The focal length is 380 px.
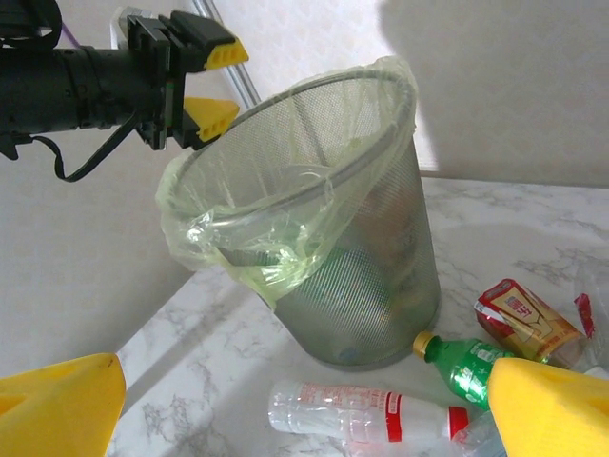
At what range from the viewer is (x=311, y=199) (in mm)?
267

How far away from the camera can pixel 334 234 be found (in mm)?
295

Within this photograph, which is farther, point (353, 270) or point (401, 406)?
point (401, 406)

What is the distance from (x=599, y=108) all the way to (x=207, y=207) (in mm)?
515

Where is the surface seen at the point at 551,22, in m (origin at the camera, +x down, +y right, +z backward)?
(-0.253, 0.299, -0.450)

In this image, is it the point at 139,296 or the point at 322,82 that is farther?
the point at 139,296

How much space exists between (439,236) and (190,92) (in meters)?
0.58

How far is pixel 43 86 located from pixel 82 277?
0.54 metres

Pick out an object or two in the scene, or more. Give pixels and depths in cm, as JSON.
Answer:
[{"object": "bin", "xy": [381, 268], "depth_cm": 34.6}, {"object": "red cap", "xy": [459, 422], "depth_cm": 35.4}, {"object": "glossy red-and-yellow packet", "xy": [523, 319], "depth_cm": 37.4}]

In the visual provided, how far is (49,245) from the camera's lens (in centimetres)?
63.7

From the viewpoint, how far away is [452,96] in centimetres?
59.0

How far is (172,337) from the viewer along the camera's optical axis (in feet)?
2.14

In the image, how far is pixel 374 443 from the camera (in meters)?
0.39

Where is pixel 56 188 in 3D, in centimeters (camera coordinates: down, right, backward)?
(-7.4, -42.2, -63.2)

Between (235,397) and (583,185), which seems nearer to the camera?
(235,397)

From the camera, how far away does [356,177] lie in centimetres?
27.3

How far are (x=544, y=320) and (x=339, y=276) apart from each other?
0.21 metres

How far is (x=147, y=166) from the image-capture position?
745 mm
